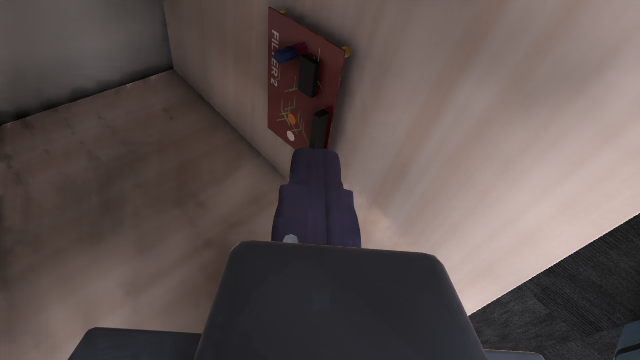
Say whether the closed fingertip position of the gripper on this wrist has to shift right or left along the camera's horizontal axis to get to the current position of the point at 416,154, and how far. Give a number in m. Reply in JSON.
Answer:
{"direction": "right", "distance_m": 0.054}

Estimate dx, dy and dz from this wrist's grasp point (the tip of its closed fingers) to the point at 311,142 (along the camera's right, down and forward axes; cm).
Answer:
(-0.3, -1.6, 5.2)

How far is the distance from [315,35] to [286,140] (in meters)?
0.089

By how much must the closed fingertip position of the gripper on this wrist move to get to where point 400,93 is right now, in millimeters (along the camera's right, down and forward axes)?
(43, -36, 8)

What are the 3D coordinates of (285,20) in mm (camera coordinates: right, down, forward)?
(-19, -90, 197)

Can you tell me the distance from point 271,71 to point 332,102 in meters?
0.055

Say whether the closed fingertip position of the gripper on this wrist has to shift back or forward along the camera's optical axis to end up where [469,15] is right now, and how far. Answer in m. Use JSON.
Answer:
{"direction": "back", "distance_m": 0.032}

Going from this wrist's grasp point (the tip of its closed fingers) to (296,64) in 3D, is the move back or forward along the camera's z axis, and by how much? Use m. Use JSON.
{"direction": "forward", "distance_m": 0.040}

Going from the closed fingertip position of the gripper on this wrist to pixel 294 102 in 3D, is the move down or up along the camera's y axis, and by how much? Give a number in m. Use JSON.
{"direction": "up", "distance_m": 0.043}

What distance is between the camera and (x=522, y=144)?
0.145m

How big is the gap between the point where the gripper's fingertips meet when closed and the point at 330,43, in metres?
0.065

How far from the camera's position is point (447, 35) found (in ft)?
0.478

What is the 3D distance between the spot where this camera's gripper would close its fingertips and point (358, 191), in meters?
0.079

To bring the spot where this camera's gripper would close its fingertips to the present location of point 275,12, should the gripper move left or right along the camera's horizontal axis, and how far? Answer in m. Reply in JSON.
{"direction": "left", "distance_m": 0.023}

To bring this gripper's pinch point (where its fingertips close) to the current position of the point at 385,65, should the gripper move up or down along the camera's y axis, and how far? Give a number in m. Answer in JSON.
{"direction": "up", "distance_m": 0.050}

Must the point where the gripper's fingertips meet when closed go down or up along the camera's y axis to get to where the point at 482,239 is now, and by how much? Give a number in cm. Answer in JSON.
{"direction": "down", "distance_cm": 3.9}

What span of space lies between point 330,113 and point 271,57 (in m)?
0.055

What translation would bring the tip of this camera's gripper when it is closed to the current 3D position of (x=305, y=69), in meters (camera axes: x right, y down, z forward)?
(-0.006, -0.055, 0.030)

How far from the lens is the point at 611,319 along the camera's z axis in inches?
36.79

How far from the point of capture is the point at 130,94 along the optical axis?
0.333m
